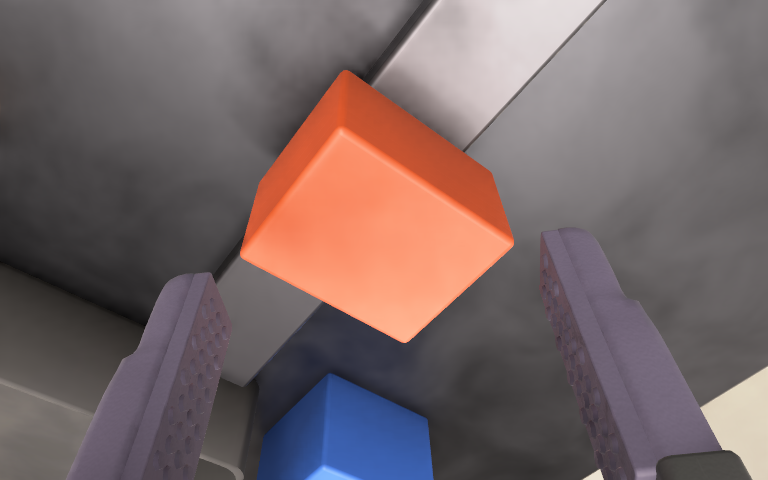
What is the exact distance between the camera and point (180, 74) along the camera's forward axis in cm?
19.2

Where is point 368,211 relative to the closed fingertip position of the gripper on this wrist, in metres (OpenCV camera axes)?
(-0.003, -0.016, 0.028)

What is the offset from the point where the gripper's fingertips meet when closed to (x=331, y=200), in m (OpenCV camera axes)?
(-0.012, -0.019, 0.026)

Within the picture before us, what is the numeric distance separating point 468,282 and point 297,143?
0.06m

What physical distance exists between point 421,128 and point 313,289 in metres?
0.06

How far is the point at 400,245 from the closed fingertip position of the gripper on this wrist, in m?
0.04

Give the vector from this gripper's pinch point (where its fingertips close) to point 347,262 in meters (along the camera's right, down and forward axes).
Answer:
(-0.009, -0.002, 0.038)

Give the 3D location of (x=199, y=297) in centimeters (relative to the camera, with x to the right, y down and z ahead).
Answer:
(-3.7, 1.2, 12.0)

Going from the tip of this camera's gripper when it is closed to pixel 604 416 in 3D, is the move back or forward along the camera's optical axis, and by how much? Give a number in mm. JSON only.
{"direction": "back", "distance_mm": 39}

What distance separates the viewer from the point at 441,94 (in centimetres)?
18.6

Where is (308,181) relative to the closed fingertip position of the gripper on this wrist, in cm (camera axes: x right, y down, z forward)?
(-1.8, -2.4, 2.2)

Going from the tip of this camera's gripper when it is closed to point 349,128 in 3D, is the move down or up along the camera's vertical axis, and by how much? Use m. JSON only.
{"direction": "up", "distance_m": 0.036}

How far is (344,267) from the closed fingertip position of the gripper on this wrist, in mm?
40

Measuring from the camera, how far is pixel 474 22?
0.17 m

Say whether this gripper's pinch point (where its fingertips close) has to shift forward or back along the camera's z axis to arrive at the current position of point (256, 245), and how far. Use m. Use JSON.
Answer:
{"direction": "forward", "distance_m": 0.034}

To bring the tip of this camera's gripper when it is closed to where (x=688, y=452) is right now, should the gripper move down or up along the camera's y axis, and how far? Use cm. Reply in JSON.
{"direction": "down", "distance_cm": 1.9}

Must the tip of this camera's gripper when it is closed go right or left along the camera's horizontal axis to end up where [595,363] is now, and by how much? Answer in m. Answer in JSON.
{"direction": "right", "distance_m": 0.034}

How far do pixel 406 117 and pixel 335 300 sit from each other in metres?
0.06

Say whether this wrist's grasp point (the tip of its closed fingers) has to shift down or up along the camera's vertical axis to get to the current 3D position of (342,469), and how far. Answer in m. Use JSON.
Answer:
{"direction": "down", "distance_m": 0.084}

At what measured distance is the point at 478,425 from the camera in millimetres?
304
